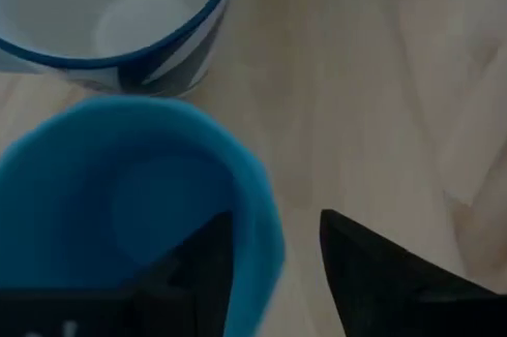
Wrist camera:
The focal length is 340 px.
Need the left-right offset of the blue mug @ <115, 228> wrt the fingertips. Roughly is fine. left 8 centimetres
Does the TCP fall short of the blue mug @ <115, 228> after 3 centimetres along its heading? yes
